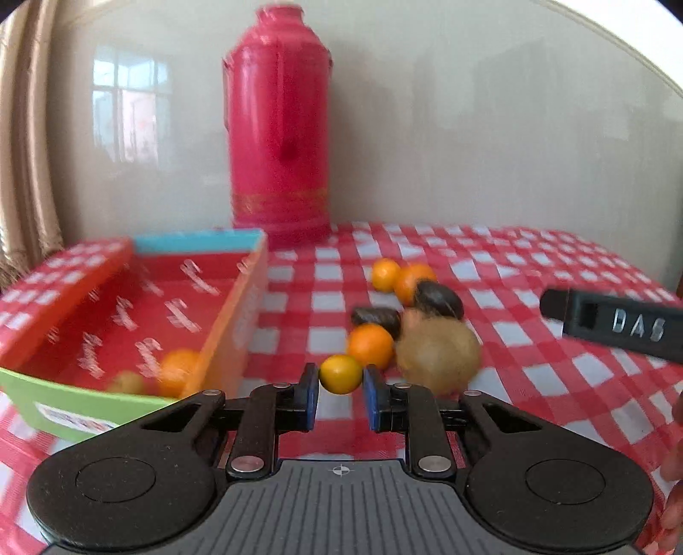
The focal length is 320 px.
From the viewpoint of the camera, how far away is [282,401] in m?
0.098

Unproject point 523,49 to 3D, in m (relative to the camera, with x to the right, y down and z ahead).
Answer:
(0.358, -0.481, 0.403)

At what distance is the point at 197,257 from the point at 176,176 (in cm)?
29.4

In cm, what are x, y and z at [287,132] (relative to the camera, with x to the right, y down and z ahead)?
(-6.3, -19.0, 33.7)

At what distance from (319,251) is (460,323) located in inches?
10.16

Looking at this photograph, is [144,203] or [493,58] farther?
[144,203]

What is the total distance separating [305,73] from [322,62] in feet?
0.137

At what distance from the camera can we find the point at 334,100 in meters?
0.465

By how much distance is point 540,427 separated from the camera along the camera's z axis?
0.068 metres

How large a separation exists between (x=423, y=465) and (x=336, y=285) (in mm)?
282

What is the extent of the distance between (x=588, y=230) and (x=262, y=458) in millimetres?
815

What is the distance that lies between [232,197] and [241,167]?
0.056m

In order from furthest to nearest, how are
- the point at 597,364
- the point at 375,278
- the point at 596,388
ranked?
the point at 375,278 > the point at 597,364 > the point at 596,388

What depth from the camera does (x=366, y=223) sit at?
1.750 ft

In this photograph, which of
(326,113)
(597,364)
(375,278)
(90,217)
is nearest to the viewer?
(597,364)

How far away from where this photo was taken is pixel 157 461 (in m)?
0.054

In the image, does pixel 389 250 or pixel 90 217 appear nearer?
pixel 389 250

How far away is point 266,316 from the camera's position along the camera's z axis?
28.5 centimetres

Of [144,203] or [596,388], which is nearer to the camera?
[596,388]

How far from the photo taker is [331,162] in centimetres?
51.4

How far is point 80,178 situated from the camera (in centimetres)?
47.8

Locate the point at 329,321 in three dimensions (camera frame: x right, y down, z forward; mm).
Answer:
(-10, 23, 278)

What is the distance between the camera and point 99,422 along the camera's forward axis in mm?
118
